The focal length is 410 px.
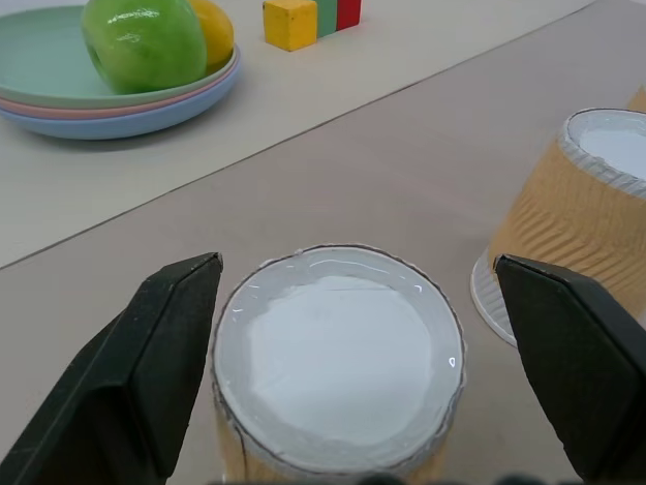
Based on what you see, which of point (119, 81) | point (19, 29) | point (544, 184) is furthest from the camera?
point (19, 29)

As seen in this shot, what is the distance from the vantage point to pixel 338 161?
0.287 meters

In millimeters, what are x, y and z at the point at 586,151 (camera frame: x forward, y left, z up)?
(143, -93, 32)

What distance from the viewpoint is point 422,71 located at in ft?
1.333

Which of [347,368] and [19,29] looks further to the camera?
[19,29]

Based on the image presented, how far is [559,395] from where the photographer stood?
0.076 m

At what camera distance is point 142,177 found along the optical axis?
27.0cm

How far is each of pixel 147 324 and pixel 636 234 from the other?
16.1 cm

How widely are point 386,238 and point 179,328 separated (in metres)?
0.170

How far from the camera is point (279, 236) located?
0.761 ft

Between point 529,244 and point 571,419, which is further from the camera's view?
point 529,244

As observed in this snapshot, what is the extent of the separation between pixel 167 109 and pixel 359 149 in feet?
0.446

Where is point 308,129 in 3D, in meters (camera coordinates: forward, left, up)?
(0.319, 0.011, 0.088)

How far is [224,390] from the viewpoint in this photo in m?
0.076

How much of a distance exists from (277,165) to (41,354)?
17.3 centimetres

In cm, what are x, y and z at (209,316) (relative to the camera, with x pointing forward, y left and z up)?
(9.4, 2.6, -1.7)

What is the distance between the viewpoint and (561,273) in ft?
0.263

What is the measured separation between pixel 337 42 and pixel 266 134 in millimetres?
209

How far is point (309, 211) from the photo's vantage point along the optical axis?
0.815ft

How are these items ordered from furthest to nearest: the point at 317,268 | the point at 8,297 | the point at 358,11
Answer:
the point at 358,11, the point at 8,297, the point at 317,268

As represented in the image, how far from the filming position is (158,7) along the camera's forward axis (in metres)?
0.267
